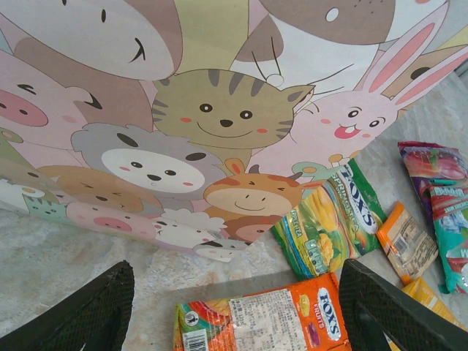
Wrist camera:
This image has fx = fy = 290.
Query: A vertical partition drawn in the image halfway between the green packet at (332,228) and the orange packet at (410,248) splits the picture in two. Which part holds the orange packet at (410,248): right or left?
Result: Right.
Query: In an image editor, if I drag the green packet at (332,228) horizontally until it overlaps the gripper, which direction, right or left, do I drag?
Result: Left.
